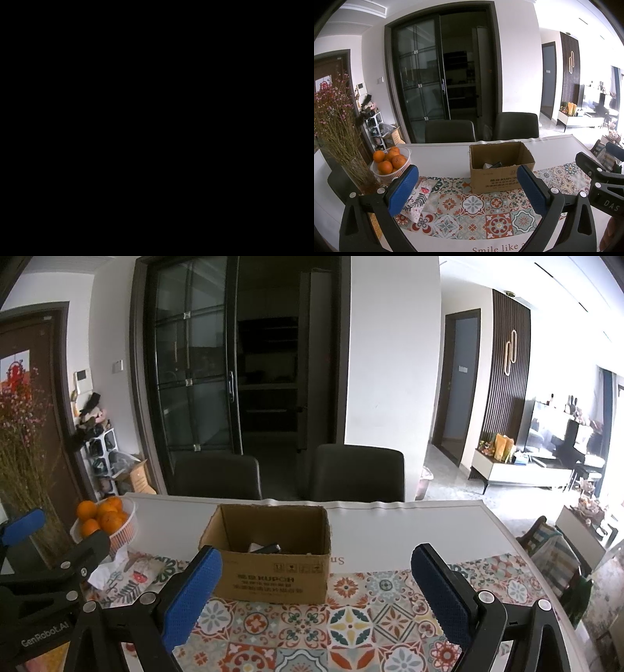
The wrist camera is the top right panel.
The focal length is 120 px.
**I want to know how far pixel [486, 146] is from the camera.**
19.8 in

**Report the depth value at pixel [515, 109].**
60.7 in

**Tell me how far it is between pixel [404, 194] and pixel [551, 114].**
138.8 in

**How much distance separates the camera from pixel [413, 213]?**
12.8 in

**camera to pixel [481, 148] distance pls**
19.9 in

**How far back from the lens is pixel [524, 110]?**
60.7 in

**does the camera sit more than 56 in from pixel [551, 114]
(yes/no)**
Yes

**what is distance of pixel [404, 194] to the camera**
3.2 in

